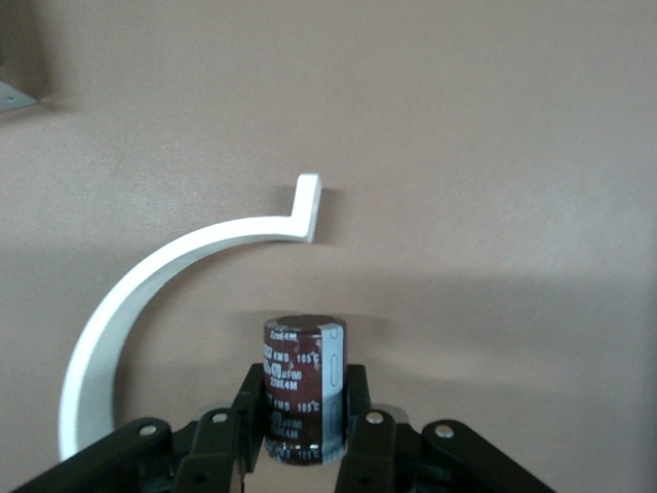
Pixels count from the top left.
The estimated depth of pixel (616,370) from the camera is 0.177 m.
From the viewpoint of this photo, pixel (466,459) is 0.098 m away.
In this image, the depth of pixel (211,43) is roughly 0.179 m.
